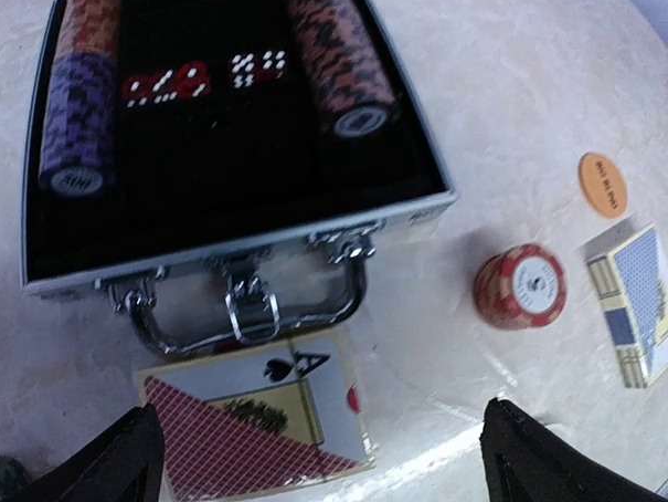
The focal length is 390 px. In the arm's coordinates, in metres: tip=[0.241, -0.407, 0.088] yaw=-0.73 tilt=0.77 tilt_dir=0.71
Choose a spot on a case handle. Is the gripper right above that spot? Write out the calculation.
Case handle: pixel (256, 320)
Spot straight below the gripper: (302, 405)
Error right in the picture ≈ -0.019 m
Error up in the picture ≈ 0.036 m
Picture right, in the arm's axes = (cos(yaw), sin(yaw)) = (cos(-0.73), sin(-0.73)) = (0.745, -0.667)
Picture up, in the arm's axes = (-sin(yaw), cos(yaw)) = (0.667, 0.745)
Move = error right × picture right + error up × picture up = -0.019 × (0.745, -0.667) + 0.036 × (0.667, 0.745) = (0.010, 0.039) m
Target = tip + move = (0.241, -0.407) + (0.010, 0.039) = (0.251, -0.368) m
Distance to move = √(0.010² + 0.039²) = 0.040 m
Lined up (within 0.02 m)? 0.040 ≥ 0.02, so no
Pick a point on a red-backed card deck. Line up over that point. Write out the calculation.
Red-backed card deck: pixel (260, 421)
Spot straight below the gripper: (302, 405)
Error right in the picture ≈ -0.017 m
Error up in the picture ≈ -0.008 m
Picture right, in the arm's axes = (cos(yaw), sin(yaw)) = (cos(-0.73), sin(-0.73)) = (0.745, -0.667)
Picture up, in the arm's axes = (-sin(yaw), cos(yaw)) = (0.667, 0.745)
Move = error right × picture right + error up × picture up = -0.017 × (0.745, -0.667) + (-0.008) × (0.667, 0.745) = (-0.018, 0.005) m
Target = tip + move = (0.241, -0.407) + (-0.018, 0.005) = (0.223, -0.402) m
Distance to move = √((-0.018)² + 0.005²) = 0.019 m
Lined up before moving (within 0.02 m)? 0.019 < 0.02, so yes
